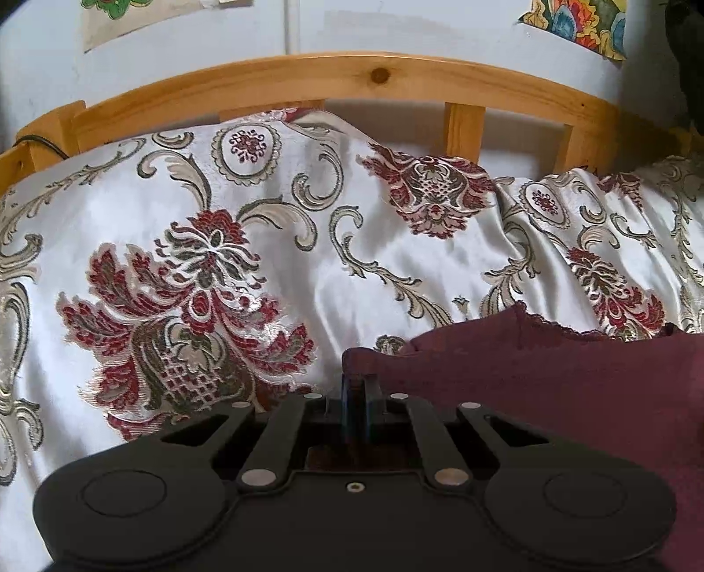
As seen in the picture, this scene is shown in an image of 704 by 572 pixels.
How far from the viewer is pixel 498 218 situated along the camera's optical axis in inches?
11.80

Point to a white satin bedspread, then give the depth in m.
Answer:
(219, 264), 0.206 m

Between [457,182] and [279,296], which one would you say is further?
[457,182]

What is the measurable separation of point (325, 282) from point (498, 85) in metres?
0.313

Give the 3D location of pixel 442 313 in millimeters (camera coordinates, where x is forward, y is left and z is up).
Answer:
(245, -66, -8)

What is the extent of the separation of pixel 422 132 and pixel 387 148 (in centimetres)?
5.4

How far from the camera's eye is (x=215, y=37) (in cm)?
27.5

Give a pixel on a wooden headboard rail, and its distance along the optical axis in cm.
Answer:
[352, 75], 28.9 cm

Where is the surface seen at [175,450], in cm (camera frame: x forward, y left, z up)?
(6.4, 4.3, -3.5)

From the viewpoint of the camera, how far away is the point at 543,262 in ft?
0.841

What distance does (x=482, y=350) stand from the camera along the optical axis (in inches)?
7.75

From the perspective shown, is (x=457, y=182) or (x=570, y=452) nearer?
(x=570, y=452)

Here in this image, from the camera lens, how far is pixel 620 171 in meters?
0.372

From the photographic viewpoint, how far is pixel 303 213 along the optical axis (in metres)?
0.274

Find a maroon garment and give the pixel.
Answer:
(550, 386)

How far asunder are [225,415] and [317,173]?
0.252 meters

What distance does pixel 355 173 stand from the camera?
30.3 cm

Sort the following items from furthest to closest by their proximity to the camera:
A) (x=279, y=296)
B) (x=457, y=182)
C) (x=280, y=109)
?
(x=457, y=182) > (x=280, y=109) > (x=279, y=296)

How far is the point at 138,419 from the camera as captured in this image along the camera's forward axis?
0.133 metres

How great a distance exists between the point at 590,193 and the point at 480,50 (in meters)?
0.240
